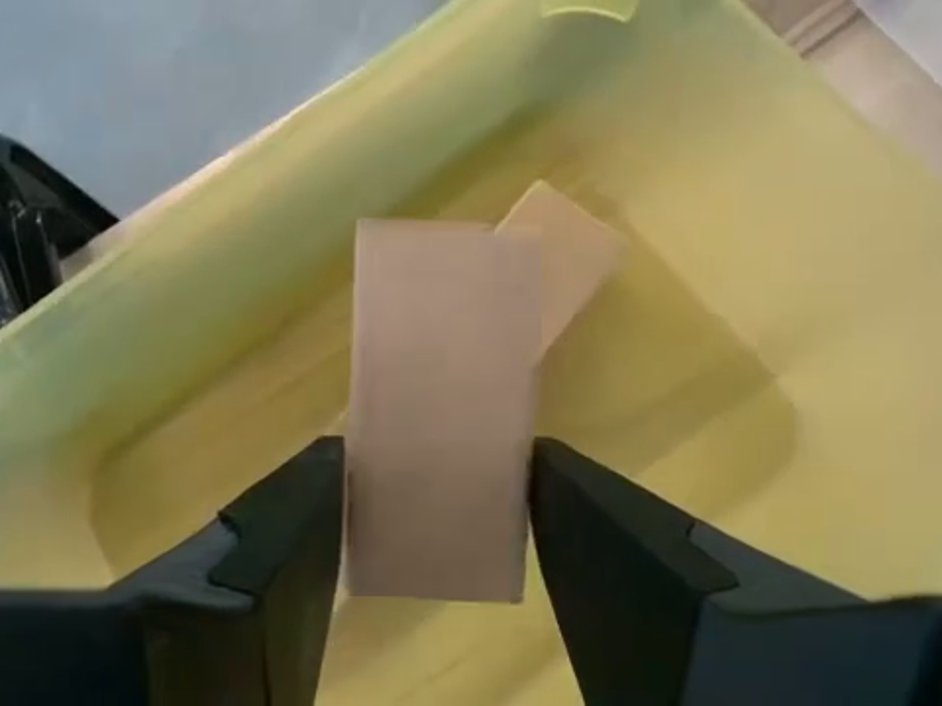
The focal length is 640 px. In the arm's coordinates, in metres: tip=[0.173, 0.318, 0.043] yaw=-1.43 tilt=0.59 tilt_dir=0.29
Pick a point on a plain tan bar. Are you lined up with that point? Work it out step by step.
Plain tan bar: at (432, 432)
Going straight down, the gripper lands at: (447, 469)
Gap right in the picture ≈ -0.002 m
Gap up in the picture ≈ 0.005 m
Picture right, in the arm's axes = (cos(yaw), sin(yaw)) = (cos(-1.43), sin(-1.43)) = (0.140, -0.990)
Picture up, in the arm's axes = (-sin(yaw), cos(yaw)) = (0.990, 0.140)
Move = gap right × picture right + gap up × picture up = -0.002 × (0.140, -0.990) + 0.005 × (0.990, 0.140) = (0.005, 0.003) m
New position = tip + move = (0.173, 0.318) + (0.005, 0.003) = (0.178, 0.321) m
Distance to move = √(0.005² + 0.003²) = 0.006 m
Lined up (within 0.02 m)? 0.006 < 0.02, so yes
